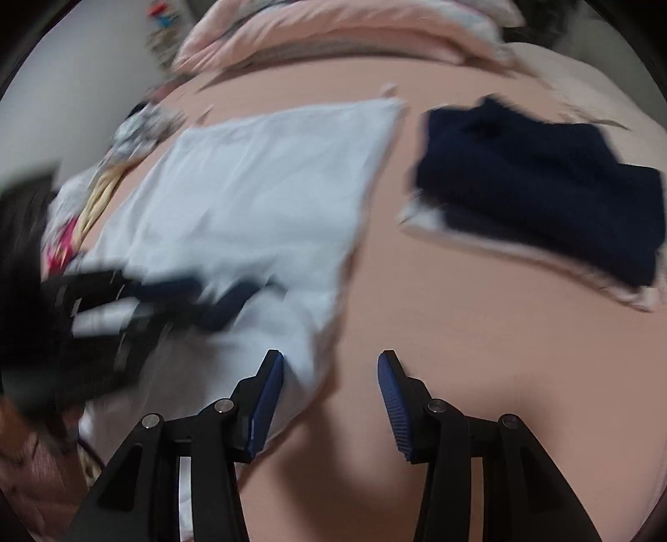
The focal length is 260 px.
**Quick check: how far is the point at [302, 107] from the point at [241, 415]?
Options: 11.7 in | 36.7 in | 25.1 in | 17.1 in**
11.7 in

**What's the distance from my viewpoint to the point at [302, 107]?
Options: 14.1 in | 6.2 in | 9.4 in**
9.4 in

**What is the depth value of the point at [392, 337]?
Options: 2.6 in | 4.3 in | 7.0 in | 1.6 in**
4.3 in

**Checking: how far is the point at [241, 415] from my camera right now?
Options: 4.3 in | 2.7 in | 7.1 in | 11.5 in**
2.7 in

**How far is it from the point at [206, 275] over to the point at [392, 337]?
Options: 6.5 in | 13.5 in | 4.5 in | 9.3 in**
4.5 in

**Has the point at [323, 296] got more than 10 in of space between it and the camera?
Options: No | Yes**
No

